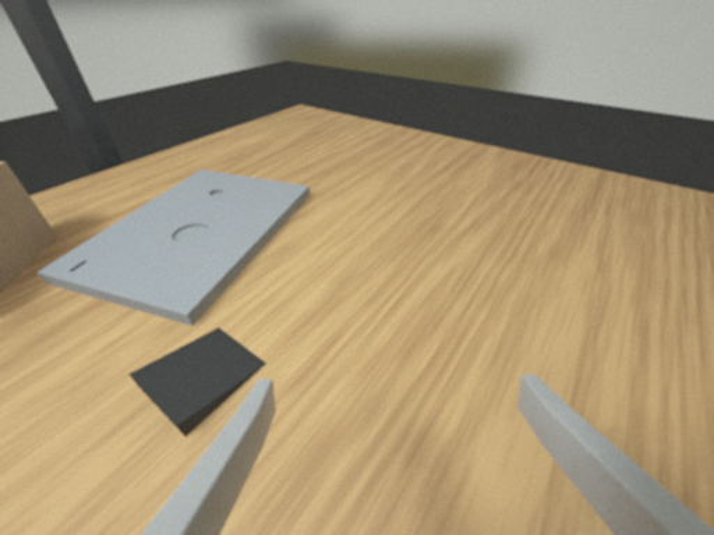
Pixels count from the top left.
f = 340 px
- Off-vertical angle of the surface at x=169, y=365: 77 deg
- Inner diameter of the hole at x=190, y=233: 0.03 metres
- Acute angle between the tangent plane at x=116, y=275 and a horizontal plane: 0 deg
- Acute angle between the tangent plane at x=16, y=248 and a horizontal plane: 90 deg
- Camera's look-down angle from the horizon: 40 deg
